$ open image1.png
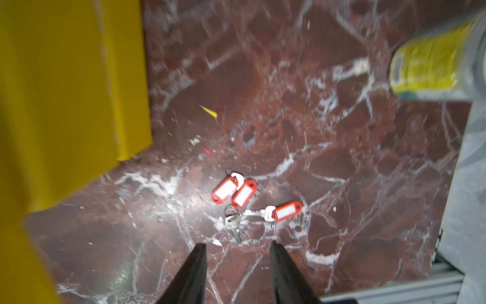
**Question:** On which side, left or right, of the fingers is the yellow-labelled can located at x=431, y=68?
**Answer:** right

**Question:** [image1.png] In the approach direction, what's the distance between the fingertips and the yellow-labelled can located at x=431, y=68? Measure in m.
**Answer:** 0.142 m

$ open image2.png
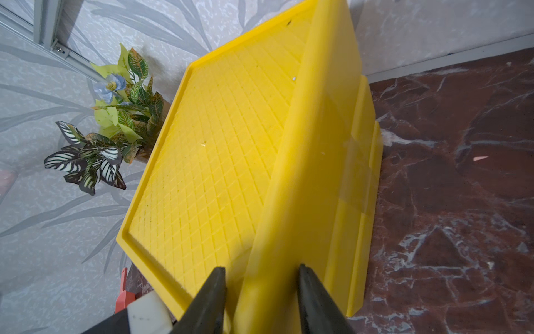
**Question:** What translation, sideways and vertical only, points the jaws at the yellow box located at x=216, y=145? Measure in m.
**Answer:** left by 0.037 m / up by 0.035 m

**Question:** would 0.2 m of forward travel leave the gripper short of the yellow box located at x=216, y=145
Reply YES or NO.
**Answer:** NO

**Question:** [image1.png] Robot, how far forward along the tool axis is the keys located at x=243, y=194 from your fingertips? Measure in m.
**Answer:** 0.142 m

